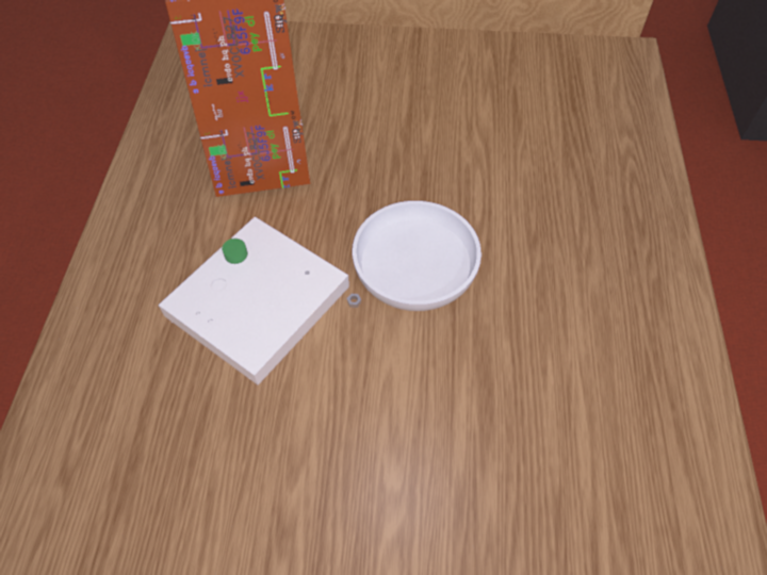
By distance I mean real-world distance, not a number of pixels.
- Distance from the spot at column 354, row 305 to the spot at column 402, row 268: 2.7 inches
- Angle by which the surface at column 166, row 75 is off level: 0°
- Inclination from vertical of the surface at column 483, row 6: 0°
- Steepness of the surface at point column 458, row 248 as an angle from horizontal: 1°
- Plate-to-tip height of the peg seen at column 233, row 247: 0.5 inches
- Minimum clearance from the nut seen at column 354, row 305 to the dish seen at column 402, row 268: 0.4 inches
